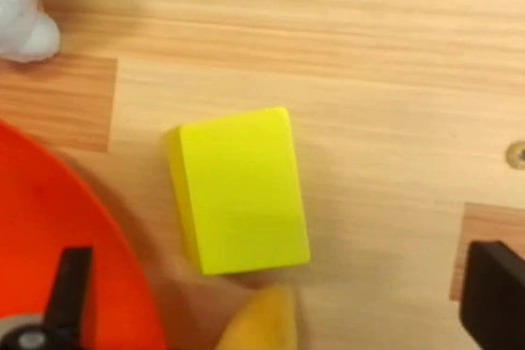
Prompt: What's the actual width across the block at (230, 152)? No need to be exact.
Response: approx. 4 cm

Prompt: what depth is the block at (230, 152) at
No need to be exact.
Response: approx. 20 cm

